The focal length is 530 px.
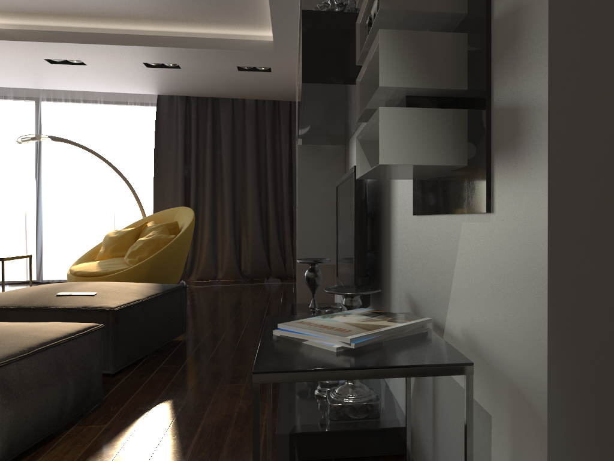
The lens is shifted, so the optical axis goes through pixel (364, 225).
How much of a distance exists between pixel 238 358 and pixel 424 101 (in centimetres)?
245

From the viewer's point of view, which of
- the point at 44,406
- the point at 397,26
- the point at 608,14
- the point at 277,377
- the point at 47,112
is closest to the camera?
the point at 608,14

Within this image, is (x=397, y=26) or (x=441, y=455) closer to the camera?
(x=397, y=26)

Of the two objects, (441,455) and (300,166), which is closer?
(441,455)

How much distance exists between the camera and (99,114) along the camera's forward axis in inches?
285

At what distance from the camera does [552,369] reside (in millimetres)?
888

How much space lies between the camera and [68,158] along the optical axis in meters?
7.13

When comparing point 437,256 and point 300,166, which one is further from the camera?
point 300,166

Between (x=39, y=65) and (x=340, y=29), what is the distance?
476 cm

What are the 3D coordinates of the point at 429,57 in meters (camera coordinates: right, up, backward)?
(0.15, 0.39, -1.24)

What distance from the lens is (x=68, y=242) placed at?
23.5 feet

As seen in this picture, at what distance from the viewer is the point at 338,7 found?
2.40 m

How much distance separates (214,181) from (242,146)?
2.03 feet

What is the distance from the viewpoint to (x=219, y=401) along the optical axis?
249cm

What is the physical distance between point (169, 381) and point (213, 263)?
15.3 feet

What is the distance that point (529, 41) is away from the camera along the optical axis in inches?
37.6

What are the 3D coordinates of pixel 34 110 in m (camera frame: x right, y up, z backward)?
(-4.42, 1.54, -7.05)

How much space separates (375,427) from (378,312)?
62 centimetres

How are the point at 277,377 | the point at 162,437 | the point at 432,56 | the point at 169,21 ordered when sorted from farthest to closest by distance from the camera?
1. the point at 169,21
2. the point at 162,437
3. the point at 432,56
4. the point at 277,377

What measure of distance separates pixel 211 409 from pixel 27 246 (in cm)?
604

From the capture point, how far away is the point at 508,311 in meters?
1.05

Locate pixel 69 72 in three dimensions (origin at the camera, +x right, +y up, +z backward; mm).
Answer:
(-3309, 1703, -5905)

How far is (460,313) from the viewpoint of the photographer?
53.0 inches
